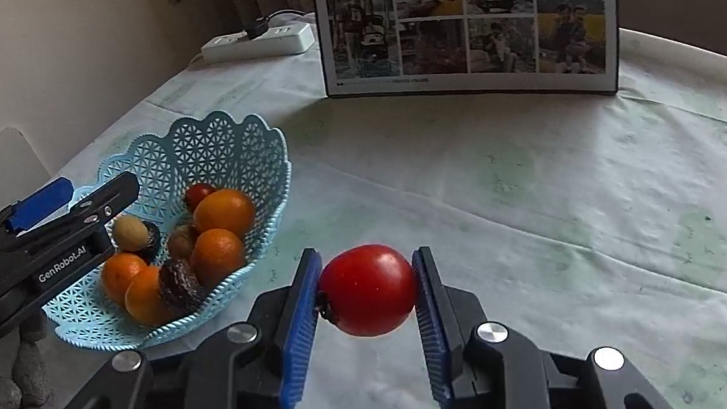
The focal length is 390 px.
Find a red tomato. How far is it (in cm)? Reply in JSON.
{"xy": [368, 286], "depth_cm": 10.1}
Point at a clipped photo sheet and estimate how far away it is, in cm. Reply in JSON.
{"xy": [466, 15], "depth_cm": 32.6}
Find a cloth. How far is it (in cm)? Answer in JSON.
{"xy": [688, 221], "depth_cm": 19.1}
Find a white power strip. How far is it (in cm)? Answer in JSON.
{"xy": [283, 40], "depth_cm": 50.7}
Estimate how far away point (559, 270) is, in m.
0.197
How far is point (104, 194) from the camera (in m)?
0.176
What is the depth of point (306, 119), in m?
0.373
